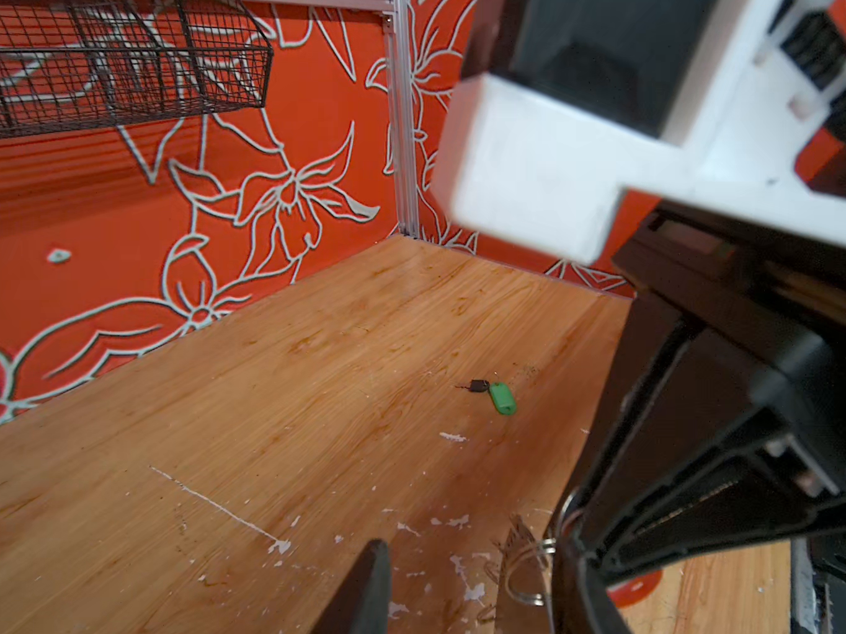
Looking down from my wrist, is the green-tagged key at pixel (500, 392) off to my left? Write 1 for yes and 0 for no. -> 0
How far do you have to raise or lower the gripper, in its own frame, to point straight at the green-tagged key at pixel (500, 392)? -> 0.201 m down
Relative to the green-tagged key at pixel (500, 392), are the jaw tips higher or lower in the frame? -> lower
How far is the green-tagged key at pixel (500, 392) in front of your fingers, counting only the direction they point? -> ~0.339 m
